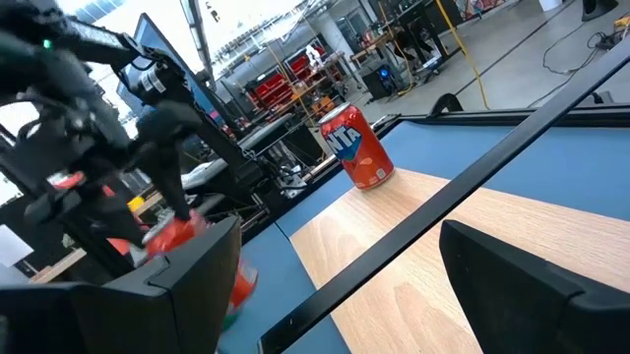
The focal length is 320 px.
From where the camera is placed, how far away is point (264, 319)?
401 millimetres

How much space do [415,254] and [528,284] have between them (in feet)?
0.71

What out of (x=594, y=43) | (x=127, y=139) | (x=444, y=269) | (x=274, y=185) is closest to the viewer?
(x=444, y=269)

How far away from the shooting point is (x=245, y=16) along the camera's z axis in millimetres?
4165

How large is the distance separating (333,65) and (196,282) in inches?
183.10

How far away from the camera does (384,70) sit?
4.05 metres

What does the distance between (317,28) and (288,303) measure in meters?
4.52

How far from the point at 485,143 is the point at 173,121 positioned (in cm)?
44.5

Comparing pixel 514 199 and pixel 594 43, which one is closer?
pixel 514 199

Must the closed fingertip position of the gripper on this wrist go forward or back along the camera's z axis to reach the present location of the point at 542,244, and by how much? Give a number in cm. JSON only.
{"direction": "forward", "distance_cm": 10.0}

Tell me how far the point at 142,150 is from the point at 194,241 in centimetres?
26.4

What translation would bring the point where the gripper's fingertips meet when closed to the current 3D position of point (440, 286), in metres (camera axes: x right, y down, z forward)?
(0.077, 0.060, 0.121)

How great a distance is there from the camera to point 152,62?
0.54 meters

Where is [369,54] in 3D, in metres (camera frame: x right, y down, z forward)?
(0.675, -1.664, 4.271)

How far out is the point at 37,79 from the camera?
274 mm

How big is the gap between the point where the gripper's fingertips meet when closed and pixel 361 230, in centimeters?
25.7

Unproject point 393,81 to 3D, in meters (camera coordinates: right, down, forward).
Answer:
(0.944, -1.243, 4.068)

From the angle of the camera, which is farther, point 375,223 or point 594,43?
point 594,43

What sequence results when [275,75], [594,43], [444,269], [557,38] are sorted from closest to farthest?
[444,269]
[594,43]
[557,38]
[275,75]

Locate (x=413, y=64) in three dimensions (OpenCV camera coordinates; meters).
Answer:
(1.215, -1.464, 4.080)

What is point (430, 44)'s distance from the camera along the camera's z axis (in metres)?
4.08

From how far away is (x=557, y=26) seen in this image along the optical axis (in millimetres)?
3133

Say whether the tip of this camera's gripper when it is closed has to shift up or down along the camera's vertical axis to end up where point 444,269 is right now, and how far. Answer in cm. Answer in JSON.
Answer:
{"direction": "down", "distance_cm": 5.1}

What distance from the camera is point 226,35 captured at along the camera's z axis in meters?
4.17

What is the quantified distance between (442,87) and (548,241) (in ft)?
11.61

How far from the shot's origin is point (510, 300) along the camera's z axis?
7.1 cm
